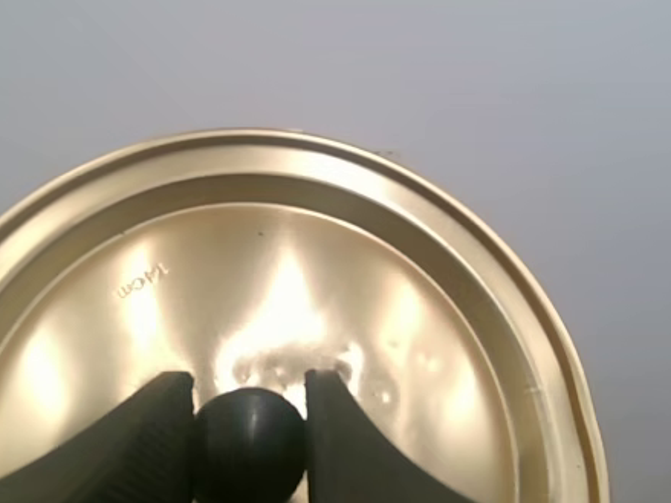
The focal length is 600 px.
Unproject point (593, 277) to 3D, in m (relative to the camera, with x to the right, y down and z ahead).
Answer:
(0.162, 0.016, 0.379)

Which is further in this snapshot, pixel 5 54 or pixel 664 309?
pixel 664 309

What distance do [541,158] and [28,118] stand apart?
299mm

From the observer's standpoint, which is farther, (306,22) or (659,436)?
(659,436)

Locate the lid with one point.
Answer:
[228, 324]

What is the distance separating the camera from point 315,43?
340 millimetres

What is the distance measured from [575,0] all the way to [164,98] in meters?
0.24

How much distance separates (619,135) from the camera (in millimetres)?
361

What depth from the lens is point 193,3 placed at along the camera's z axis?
33.2 centimetres

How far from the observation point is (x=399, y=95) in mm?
347

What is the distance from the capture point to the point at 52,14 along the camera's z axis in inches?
12.77

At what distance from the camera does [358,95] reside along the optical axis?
344 millimetres

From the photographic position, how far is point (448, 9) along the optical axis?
34.3 cm

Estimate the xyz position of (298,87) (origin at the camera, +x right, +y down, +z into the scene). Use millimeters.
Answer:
(-21, -94, 341)

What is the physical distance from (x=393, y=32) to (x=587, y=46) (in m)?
0.12

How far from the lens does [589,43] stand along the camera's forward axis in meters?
0.35

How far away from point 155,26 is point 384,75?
0.13 m

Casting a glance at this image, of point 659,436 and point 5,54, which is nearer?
point 5,54
